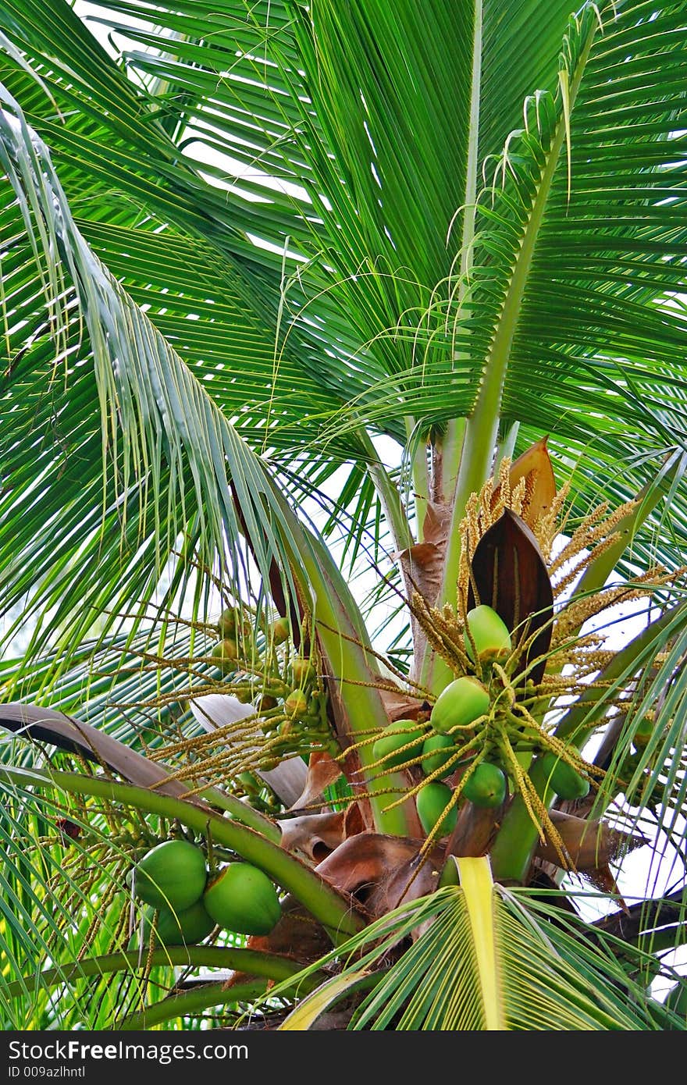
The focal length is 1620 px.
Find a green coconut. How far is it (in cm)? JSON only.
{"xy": [178, 926], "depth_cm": 433.4}
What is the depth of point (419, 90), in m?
4.92
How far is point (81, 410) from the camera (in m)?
5.21
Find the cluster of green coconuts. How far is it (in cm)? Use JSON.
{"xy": [446, 743], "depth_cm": 417.0}
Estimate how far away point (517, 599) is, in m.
4.26
